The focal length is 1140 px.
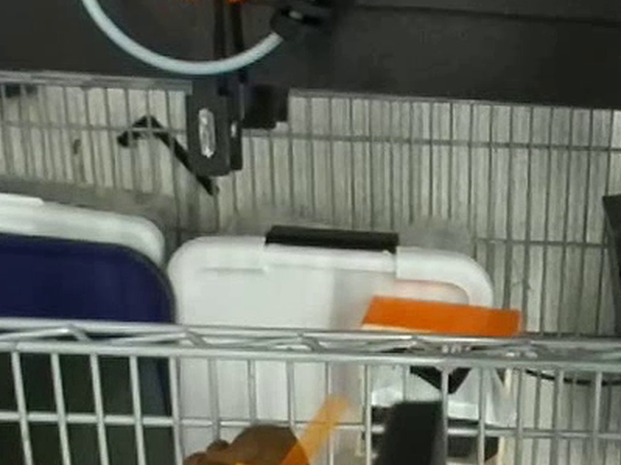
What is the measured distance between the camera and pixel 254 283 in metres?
1.016

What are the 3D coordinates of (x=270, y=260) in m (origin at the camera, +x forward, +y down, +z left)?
(1.007, 0.025, 0.032)

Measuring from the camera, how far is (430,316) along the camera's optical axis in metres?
0.960

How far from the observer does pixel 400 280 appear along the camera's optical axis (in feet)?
3.253

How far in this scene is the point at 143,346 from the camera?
23.99 inches

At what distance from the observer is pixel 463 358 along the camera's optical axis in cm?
58.1

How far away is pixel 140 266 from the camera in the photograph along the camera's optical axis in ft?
3.374

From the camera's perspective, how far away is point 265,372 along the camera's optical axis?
656mm

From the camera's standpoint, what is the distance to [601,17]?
513 mm

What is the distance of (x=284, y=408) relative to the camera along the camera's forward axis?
66.0cm
